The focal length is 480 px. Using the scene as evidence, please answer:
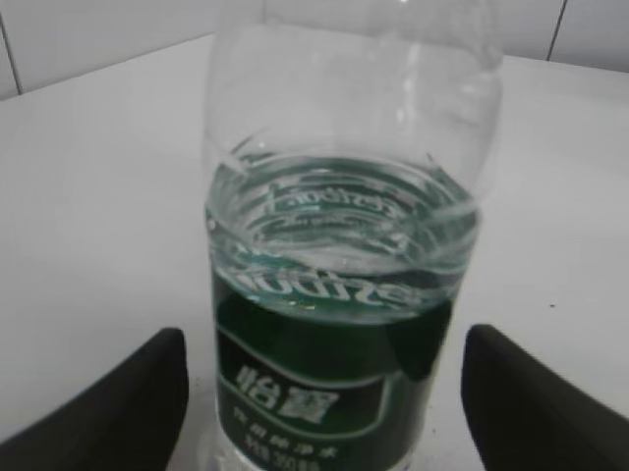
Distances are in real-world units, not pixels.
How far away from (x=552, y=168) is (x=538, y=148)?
0.107 feet

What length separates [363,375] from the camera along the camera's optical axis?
0.321 feet

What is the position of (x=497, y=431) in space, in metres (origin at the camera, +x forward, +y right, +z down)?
(0.095, 0.036, 0.041)

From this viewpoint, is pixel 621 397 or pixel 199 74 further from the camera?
pixel 199 74

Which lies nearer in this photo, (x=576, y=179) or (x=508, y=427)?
(x=508, y=427)

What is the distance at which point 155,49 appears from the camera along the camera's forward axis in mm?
518

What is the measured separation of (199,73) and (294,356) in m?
0.419

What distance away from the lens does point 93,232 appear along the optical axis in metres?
0.241

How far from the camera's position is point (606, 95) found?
0.482 metres

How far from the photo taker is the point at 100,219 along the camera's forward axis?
0.251 metres

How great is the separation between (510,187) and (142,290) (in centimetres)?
22.8

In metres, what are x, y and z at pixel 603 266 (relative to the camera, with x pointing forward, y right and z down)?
(0.245, 0.145, 0.024)

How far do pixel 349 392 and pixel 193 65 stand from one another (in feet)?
1.465

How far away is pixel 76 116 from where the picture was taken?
14.07 inches

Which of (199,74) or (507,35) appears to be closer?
(199,74)

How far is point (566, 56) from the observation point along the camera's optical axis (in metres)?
0.604

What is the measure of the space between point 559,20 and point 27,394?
65.0 centimetres

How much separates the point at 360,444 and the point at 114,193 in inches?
8.46

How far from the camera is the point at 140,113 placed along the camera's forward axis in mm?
373

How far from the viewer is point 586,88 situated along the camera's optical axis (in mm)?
497

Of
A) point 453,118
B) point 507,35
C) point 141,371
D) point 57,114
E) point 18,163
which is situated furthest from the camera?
point 507,35

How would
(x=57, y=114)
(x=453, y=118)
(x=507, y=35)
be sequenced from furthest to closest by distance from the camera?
(x=507, y=35), (x=453, y=118), (x=57, y=114)

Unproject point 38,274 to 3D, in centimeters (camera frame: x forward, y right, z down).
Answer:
(21.1, -11.9, 2.4)
